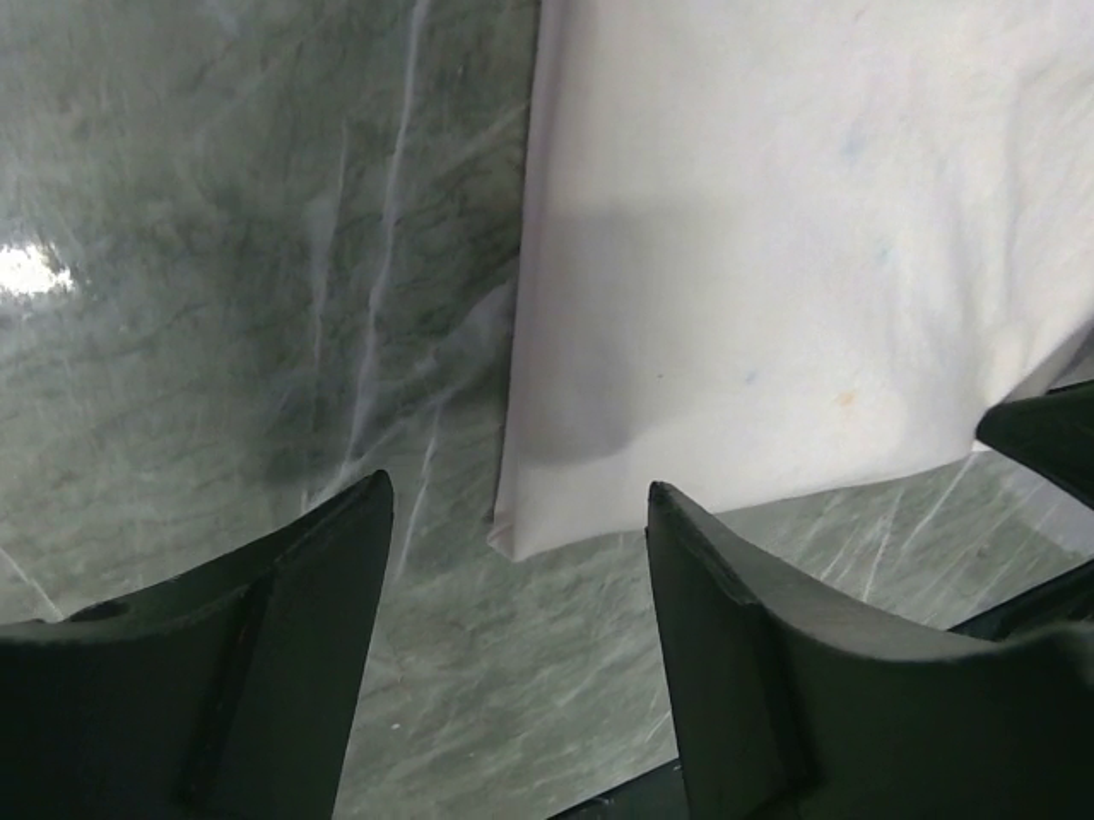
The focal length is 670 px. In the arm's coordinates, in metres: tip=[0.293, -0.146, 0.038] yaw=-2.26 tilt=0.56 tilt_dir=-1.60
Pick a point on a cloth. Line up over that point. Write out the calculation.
Cloth: pixel (811, 214)
Where the gripper would land: (470, 427)
Error right in the image ≈ 0.095 m
Error up in the image ≈ 0.047 m
Image right, in the arm's axes = (cos(yaw), sin(yaw)) = (cos(-2.26), sin(-2.26)) = (-0.636, -0.772)
Image up, in the arm's axes = (-sin(yaw), cos(yaw)) = (0.772, -0.636)
Move = error right × image right + error up × image up = 0.095 × (-0.636, -0.772) + 0.047 × (0.772, -0.636) = (-0.024, -0.103) m
Goal = tip + move = (0.293, -0.146) + (-0.024, -0.103) = (0.269, -0.249) m
Length of the move = √((-0.024)² + (-0.103)²) = 0.106 m
Lined up already (within 0.02 m)? 0.106 ≥ 0.02, so no
